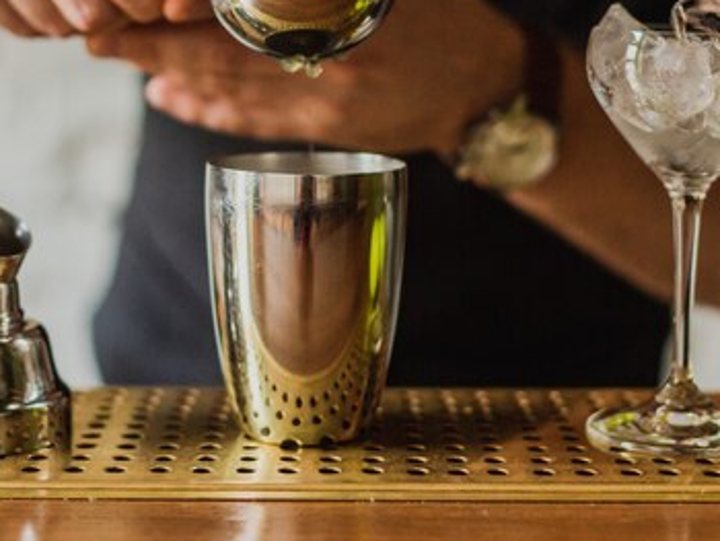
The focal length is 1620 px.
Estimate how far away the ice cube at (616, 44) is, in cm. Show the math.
Edge pixels: (630, 13), (591, 90)
Physical size ≈ 5.2 cm
Apparent size = sqrt((630 - 591)^2 + (90 - 13)^2) = 86 px
Depth = focal length * physical size / apparent size = 1620 * 5.2 / 86 = 98.0 cm
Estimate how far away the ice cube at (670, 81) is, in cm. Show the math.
Edge pixels: (658, 32), (658, 131)
Physical size ≈ 5.9 cm
Apparent size = 131 - 32 = 99 px
Depth = focal length * physical size / apparent size = 1620 * 5.9 / 99 = 96.5 cm
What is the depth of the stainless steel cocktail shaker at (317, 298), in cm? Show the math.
Edge pixels: (304, 151), (306, 447)
Physical size ≈ 18.1 cm
Apparent size = sqrt((306 - 304)^2 + (447 - 151)^2) = 296 px
Depth = focal length * physical size / apparent size = 1620 * 18.1 / 296 = 99.1 cm
